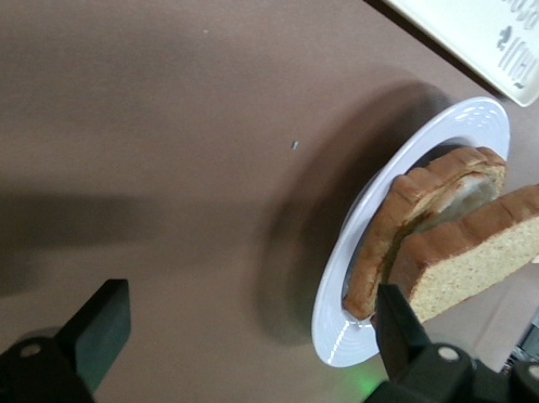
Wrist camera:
Q: If the plate at (475, 121) were slid straight up to the top edge of the photo, would it still be in the right half?
A: yes
Q: To bring the slice at (448, 262) to the middle of the view, should the image content be dragged right or left?
A: left
